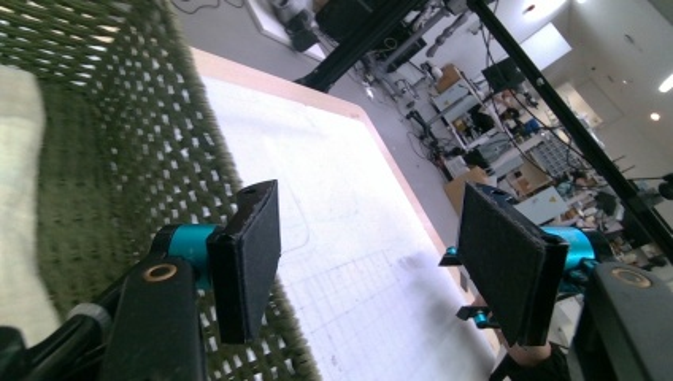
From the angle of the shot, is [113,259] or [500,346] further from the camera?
[500,346]

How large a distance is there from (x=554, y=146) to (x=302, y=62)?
11.780ft

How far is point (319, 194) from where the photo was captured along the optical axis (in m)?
0.451

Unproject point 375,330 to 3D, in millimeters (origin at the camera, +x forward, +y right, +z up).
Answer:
(386, 43, -157)

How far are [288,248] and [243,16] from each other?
2093mm

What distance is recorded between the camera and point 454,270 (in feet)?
2.295

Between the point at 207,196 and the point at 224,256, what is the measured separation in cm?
12.1

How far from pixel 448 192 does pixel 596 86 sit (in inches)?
110.84

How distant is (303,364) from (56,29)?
25.7 cm

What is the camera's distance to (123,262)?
22.1 cm

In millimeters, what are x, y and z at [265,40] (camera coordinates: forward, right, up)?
(2114, -436, 925)

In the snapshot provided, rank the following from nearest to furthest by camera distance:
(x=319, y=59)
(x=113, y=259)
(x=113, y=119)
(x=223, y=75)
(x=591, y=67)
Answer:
1. (x=113, y=259)
2. (x=113, y=119)
3. (x=223, y=75)
4. (x=319, y=59)
5. (x=591, y=67)

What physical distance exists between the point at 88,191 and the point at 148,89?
0.080 m

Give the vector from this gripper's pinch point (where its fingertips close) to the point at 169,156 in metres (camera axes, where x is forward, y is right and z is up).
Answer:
(0.090, -0.109, 0.028)

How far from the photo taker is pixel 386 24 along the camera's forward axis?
1.392 metres

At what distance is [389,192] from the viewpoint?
2.051ft

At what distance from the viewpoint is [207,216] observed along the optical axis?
7.16 inches

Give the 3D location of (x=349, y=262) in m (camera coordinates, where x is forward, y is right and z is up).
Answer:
(0.420, 0.016, -0.088)

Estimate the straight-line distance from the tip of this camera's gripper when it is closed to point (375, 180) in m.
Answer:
0.497

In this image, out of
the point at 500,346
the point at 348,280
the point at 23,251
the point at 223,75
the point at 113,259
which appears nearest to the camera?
the point at 23,251

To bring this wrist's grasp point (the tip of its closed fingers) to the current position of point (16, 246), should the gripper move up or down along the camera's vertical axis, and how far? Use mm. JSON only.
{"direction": "down", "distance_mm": 20}

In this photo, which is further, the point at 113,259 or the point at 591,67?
the point at 591,67

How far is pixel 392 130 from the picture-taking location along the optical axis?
9.951 feet

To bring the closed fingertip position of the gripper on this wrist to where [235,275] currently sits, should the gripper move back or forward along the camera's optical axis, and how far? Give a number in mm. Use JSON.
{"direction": "back", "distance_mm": 42}

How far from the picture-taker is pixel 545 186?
14.756 feet

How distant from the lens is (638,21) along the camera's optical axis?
404.6 cm

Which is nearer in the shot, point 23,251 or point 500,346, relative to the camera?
point 23,251
